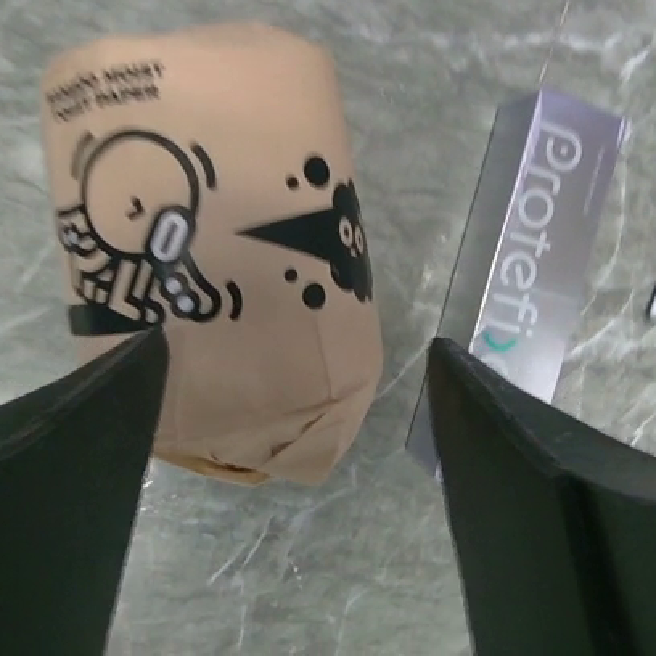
Input: 0.2 meters of clearance, enough for the tan kraft-wrapped paper towel roll? (yes/no)
Output: yes
Input: The tan kraft-wrapped paper towel roll — how long is it?
Output: 0.135 meters
